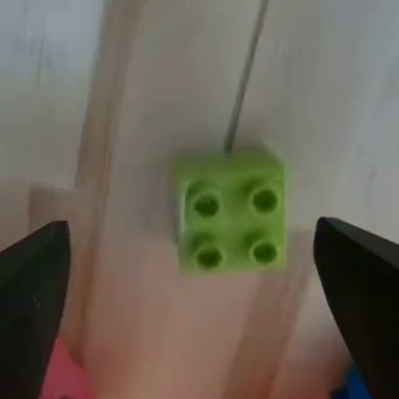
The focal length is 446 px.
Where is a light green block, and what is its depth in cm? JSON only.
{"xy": [232, 210], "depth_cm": 12.7}
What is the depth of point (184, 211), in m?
0.13
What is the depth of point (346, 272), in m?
0.09
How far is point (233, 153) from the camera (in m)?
0.14
